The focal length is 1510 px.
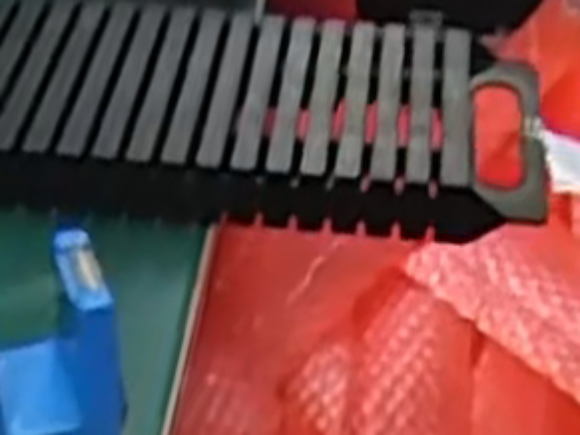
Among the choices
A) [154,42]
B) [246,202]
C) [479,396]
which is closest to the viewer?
[246,202]

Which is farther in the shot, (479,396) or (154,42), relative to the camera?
(479,396)

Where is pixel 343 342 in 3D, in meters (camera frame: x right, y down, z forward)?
(0.031, 0.072, 0.881)

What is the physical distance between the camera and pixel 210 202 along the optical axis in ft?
2.153

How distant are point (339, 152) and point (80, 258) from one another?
165 mm

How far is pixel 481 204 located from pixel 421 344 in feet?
0.781

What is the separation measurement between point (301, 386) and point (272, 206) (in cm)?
22.0

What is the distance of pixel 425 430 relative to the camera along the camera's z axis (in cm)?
83.0

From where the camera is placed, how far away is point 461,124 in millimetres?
707

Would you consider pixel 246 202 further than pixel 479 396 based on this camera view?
No

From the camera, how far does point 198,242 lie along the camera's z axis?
0.667 m

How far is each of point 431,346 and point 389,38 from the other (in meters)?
0.203

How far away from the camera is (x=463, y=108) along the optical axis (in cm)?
71.2

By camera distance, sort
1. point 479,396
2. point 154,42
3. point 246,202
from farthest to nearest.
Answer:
point 479,396 > point 154,42 > point 246,202

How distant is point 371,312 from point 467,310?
0.057m

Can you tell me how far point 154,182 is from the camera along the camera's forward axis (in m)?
0.656

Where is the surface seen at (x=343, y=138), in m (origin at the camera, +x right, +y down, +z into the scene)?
(0.024, -0.035, 0.660)

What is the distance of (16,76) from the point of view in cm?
71.6

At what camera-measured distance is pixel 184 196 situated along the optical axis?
65.8 cm

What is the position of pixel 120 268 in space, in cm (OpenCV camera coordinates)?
(-7.3, 2.2, 65.6)

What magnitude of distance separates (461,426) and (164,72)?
0.873 ft

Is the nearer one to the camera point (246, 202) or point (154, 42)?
point (246, 202)

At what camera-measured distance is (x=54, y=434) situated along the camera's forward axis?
0.531 m
